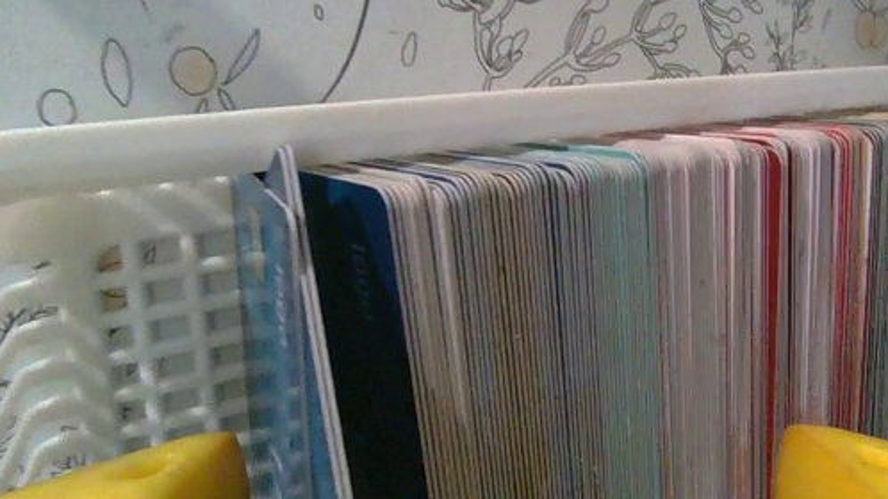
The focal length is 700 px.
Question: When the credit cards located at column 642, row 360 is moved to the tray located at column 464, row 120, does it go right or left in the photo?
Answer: left

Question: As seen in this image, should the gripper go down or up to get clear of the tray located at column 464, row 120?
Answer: down

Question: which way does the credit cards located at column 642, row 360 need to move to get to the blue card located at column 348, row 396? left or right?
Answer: left

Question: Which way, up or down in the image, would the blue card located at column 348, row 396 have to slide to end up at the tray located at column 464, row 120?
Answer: up

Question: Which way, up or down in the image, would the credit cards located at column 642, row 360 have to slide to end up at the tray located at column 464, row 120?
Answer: up

